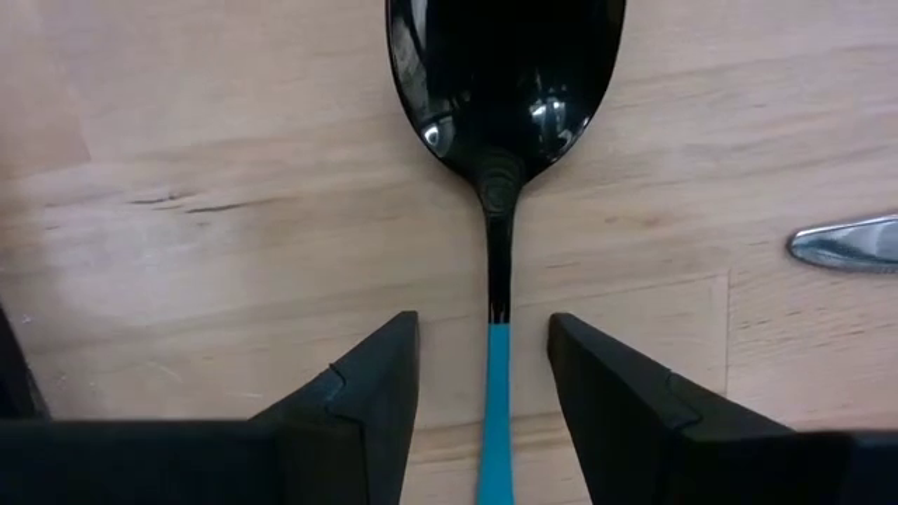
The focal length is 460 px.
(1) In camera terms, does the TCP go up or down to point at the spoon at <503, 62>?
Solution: To be aimed dead at the spoon at <503, 62>, I should move in my camera view up.
